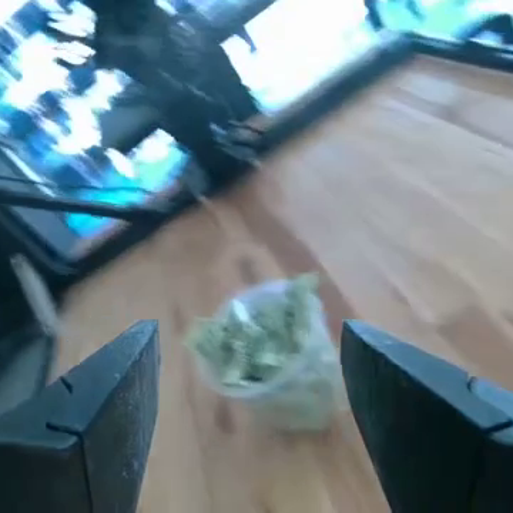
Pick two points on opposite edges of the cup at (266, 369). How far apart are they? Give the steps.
Physical span ≈ 11.5 cm
Edge pixels: (247, 290), (281, 427)
Span in the image = √((281 - 247)² + (427 - 290)²) = 141 px
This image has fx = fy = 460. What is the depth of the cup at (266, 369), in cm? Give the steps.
Depth = focal length × physical span / span in the image = 460 × 11.5 / 141 = 37.5 cm
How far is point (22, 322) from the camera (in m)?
0.823
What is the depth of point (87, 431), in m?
0.061
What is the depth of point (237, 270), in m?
0.579
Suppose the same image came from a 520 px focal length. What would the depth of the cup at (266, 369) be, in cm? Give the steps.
Depth = focal length × physical span / span in the image = 520 × 11.5 / 141 = 42.4 cm
